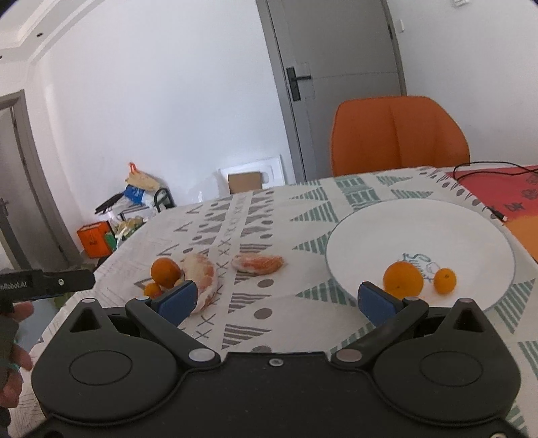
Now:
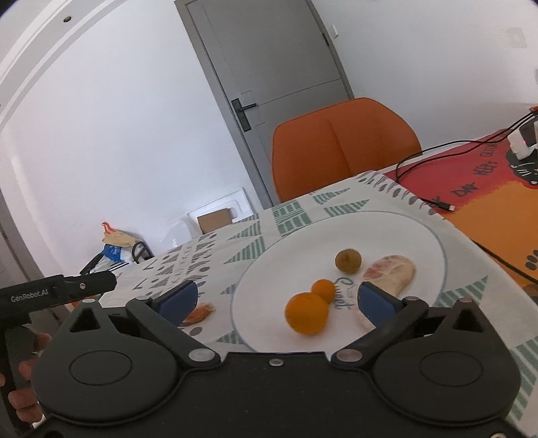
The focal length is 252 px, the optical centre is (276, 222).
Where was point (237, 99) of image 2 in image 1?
[292, 68]
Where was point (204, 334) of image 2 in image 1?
[277, 287]
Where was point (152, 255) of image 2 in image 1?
[174, 204]
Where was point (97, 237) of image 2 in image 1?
[121, 175]
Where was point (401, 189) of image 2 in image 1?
[464, 190]
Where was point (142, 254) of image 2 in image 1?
[164, 200]
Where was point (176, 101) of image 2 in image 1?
[230, 57]
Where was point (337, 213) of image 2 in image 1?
[404, 196]
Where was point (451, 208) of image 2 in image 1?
[504, 218]
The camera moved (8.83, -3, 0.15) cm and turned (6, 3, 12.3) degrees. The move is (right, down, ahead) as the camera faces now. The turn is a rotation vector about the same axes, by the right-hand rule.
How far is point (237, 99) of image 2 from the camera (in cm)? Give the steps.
In image 1: (292, 68)
Lens distortion: too large to triangulate
Estimated depth ~ 150.8 cm
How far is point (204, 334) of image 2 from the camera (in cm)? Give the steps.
In image 1: (277, 287)
Lens distortion: too large to triangulate
Estimated depth ~ 26.3 cm
